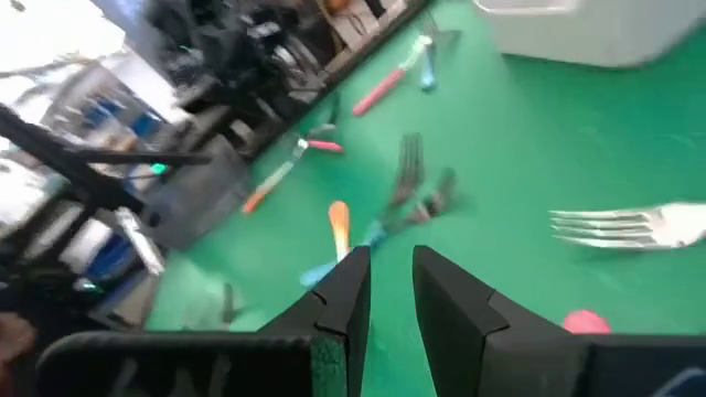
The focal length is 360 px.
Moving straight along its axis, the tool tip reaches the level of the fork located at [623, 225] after 85mm.
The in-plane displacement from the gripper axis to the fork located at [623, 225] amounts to 139mm right and 27mm down.
